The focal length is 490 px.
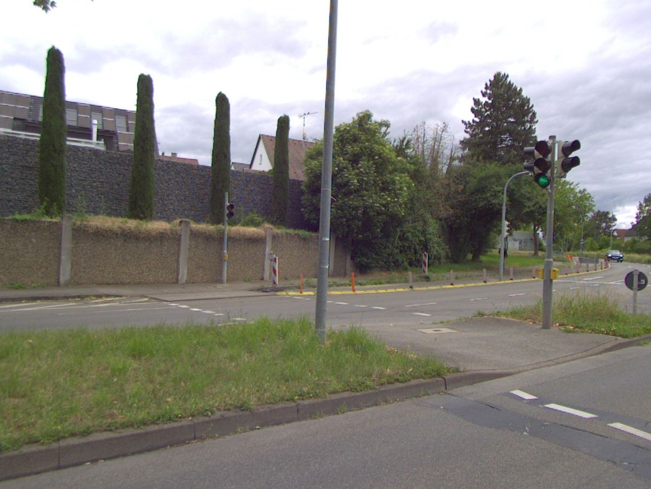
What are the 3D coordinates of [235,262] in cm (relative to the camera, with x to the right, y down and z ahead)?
(-375, 71, 2017)

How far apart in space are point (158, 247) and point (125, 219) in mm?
1513

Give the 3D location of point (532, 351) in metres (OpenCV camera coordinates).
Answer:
(3.13, 1.56, 7.53)

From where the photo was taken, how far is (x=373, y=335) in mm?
7256

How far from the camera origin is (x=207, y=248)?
1915 cm

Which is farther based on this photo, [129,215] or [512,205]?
[512,205]

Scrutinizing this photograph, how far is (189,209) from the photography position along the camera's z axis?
22161 mm

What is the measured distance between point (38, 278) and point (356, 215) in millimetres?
13808

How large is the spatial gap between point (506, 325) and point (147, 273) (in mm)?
12902

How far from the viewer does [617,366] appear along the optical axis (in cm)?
681

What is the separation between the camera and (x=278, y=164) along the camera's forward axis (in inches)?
931

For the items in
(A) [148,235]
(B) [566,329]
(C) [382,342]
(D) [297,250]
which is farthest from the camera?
(D) [297,250]

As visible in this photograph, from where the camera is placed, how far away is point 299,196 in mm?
25111

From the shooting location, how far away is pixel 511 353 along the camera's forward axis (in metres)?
7.29

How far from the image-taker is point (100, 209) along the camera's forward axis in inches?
682

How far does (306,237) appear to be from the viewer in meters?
23.0

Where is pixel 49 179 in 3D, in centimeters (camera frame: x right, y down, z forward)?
(-974, -220, 1695)

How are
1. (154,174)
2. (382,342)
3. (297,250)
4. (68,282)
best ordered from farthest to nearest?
(297,250) > (154,174) > (68,282) > (382,342)

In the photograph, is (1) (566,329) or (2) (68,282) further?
(2) (68,282)

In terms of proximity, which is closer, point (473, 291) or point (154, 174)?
point (473, 291)

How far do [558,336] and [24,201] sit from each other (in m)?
18.1

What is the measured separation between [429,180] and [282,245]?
1551 centimetres

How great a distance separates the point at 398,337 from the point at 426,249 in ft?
77.6
